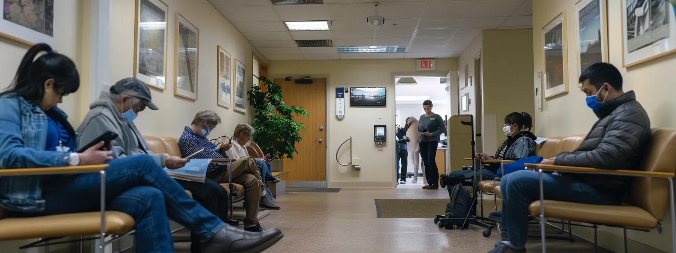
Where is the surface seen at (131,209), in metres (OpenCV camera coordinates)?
(-0.87, 0.35, 1.83)

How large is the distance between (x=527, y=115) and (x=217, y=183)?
2.84 metres

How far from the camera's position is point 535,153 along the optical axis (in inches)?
155

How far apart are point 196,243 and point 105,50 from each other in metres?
1.42

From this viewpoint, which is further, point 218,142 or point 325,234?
point 218,142

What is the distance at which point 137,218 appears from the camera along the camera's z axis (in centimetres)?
183

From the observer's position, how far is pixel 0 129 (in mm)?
1661

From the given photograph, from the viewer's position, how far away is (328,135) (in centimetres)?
863

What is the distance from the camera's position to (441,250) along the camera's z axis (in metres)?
2.94

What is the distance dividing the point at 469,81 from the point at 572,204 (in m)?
5.48

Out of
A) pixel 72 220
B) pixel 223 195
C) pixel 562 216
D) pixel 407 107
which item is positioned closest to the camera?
pixel 72 220

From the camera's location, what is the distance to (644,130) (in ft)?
7.28

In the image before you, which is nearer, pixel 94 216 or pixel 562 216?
pixel 94 216

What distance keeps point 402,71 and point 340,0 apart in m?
3.70

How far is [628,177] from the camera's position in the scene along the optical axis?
230 cm

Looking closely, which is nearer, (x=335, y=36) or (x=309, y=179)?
(x=335, y=36)

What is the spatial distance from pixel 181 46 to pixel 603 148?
363 centimetres

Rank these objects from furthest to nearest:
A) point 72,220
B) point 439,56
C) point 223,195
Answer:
point 439,56
point 223,195
point 72,220

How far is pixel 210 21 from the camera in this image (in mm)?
5246

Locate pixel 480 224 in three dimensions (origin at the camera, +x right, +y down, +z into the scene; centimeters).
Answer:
(125, 86, 382)

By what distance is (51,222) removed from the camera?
1.67 metres

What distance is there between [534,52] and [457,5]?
3.87 ft

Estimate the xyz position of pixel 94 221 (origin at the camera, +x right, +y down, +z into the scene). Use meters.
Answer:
(-0.95, 0.37, 1.70)
